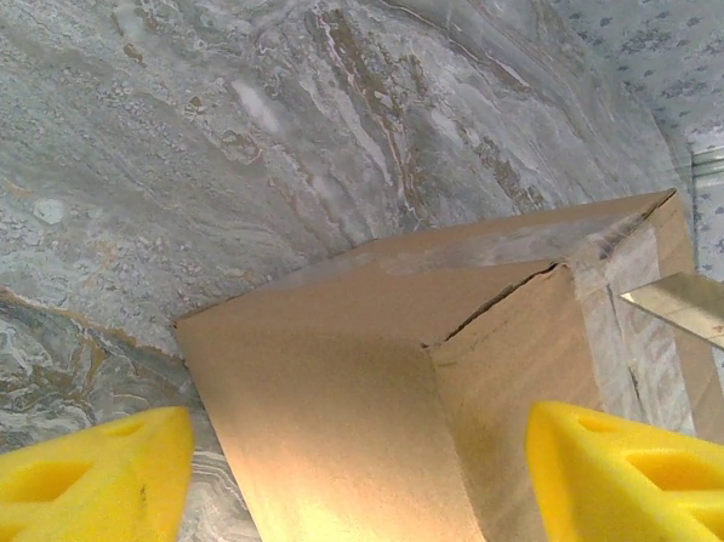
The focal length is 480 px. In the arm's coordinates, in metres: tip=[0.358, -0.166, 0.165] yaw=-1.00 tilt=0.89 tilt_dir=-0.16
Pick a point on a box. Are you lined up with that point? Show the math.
Box: at (371, 383)
Spot straight below the gripper: (140, 376)
Gap right in the image ≈ 0.009 m
Gap up in the image ≈ 0.007 m
Image right, in the arm's axes = (cos(yaw), sin(yaw)) = (cos(-1.00), sin(-1.00)) = (0.540, -0.841)
Image up, in the arm's axes = (-sin(yaw), cos(yaw)) = (0.841, 0.540)
Move = gap right × image right + gap up × image up = 0.009 × (0.540, -0.841) + 0.007 × (0.841, 0.540) = (0.011, -0.004) m
Goal = tip + move = (0.358, -0.166) + (0.011, -0.004) = (0.369, -0.170) m
Distance to move = √(0.011² + (-0.004)²) = 0.012 m
Lined up (within 0.02 m)? 0.012 < 0.02, so yes
